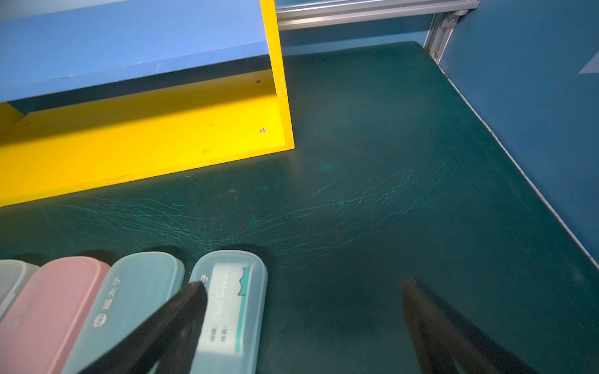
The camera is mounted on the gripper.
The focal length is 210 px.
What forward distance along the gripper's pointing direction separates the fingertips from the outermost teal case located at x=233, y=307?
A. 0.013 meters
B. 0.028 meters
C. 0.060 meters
C

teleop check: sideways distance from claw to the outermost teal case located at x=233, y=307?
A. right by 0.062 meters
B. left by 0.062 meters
B

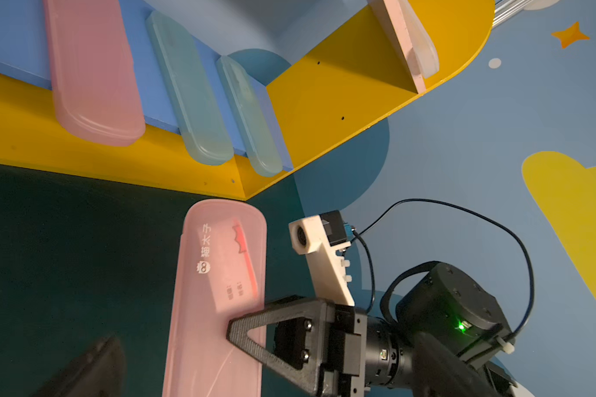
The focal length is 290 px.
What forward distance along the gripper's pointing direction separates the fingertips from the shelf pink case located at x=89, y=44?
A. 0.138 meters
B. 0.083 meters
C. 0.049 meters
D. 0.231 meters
D

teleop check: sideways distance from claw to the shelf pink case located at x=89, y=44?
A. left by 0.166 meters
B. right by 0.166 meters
A

